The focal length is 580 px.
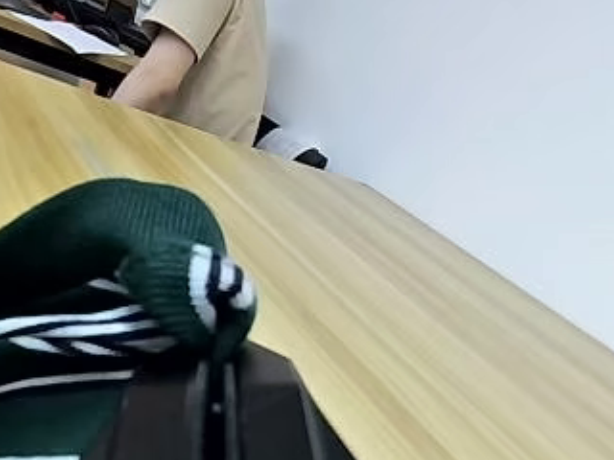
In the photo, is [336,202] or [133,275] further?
[336,202]

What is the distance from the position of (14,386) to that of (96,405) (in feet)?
0.049

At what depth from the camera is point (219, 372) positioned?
0.084 metres

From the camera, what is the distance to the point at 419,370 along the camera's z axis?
1.530 feet

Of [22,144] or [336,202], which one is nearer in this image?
[22,144]

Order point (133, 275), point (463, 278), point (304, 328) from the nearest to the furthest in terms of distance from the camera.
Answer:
point (133, 275) → point (304, 328) → point (463, 278)

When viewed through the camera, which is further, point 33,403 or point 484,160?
point 484,160

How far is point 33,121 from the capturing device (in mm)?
607

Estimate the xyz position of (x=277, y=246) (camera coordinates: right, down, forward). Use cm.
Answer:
(-3.0, 1.7, 58.9)

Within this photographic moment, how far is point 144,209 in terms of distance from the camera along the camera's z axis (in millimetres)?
92

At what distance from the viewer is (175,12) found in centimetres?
100.5

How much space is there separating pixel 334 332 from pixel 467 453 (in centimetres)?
13.1

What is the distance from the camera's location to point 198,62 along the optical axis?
3.465ft

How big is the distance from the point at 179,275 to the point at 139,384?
0.055 feet

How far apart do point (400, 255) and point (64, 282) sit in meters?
0.661

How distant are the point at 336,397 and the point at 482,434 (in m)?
0.115

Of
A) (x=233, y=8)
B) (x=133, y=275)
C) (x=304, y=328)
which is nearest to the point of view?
(x=133, y=275)

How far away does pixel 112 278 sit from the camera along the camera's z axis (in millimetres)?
91

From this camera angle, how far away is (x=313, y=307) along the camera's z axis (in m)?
0.489

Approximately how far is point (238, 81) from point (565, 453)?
0.838 meters

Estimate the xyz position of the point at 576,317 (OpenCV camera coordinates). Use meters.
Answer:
(0.344, 0.116, 0.806)

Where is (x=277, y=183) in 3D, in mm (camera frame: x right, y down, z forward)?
(-42, -64, 818)

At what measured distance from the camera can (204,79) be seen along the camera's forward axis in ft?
3.489
